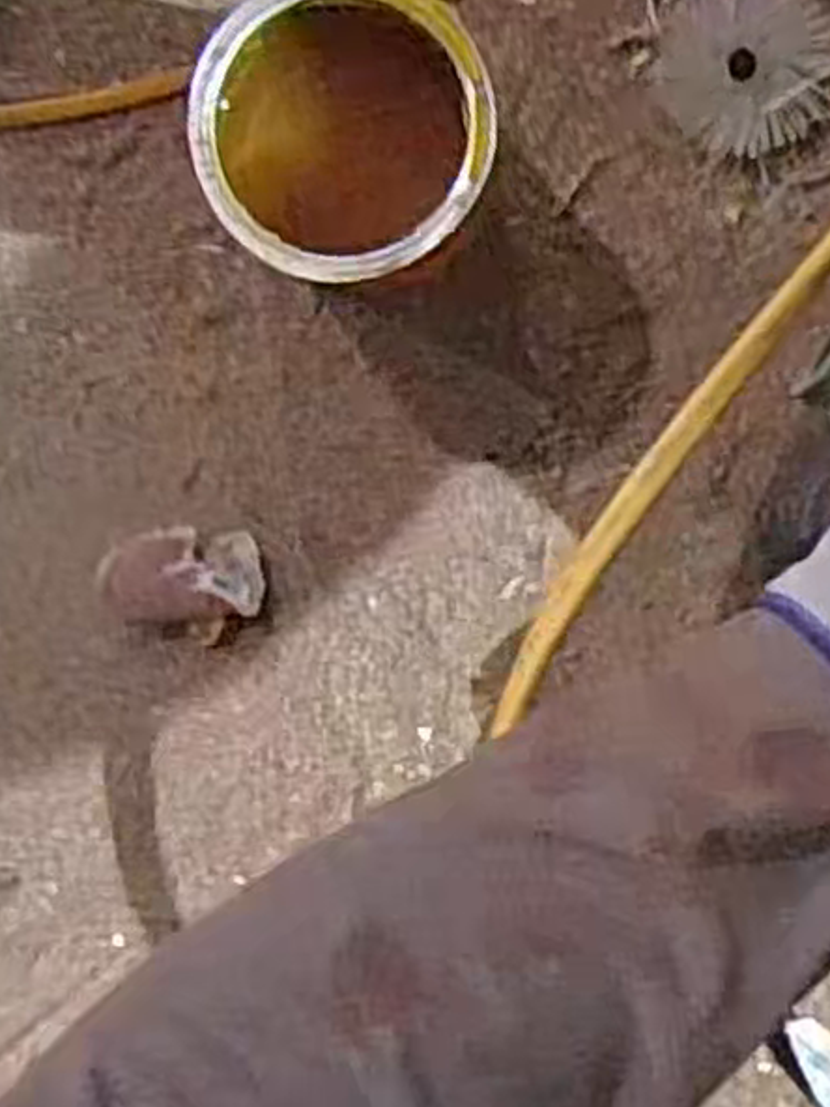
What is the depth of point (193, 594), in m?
0.408
